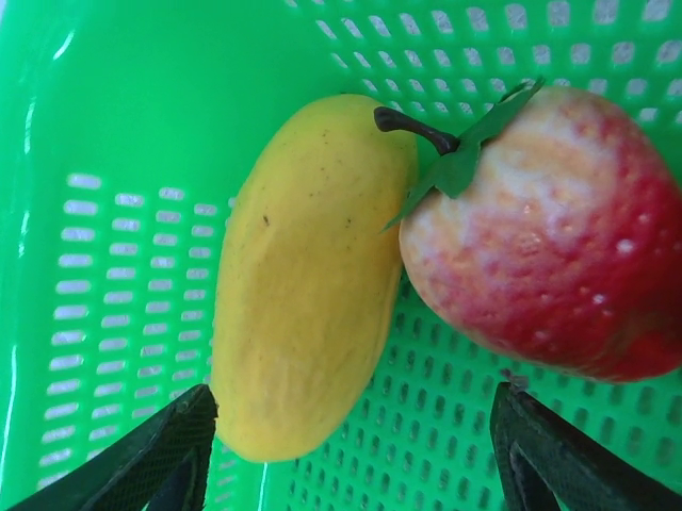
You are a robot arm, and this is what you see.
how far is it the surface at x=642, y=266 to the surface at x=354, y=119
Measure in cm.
Roughly 7.1 centimeters in a straight line.

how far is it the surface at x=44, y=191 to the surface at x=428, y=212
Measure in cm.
Roughly 9.5 centimeters in a straight line.

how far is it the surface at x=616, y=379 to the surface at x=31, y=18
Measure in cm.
Roughly 15.3 centimeters in a straight line.

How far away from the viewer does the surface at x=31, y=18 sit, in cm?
Approximately 8.8 centimeters.

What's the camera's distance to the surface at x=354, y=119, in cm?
About 10.7 centimeters from the camera.

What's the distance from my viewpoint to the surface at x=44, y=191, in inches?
Around 4.1 inches.

